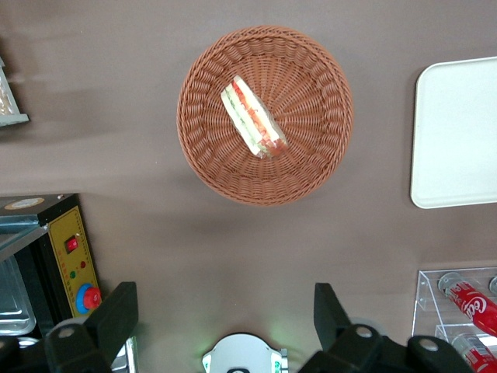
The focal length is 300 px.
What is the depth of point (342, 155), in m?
0.510
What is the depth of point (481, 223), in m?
0.600
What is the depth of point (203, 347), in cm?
71.2
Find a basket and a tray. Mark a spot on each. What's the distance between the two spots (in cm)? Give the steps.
Basket: at (300, 83), depth: about 51.9 cm
Tray: at (454, 155), depth: about 56.0 cm
Difference across the image: about 31.9 cm
Depth difference = 56.0 - 51.9 = 4.1 cm
Straight-line distance = sqrt(difference across the image^2 + depth difference^2) = sqrt(31.9^2 + 4.1^2) = 32.2 cm
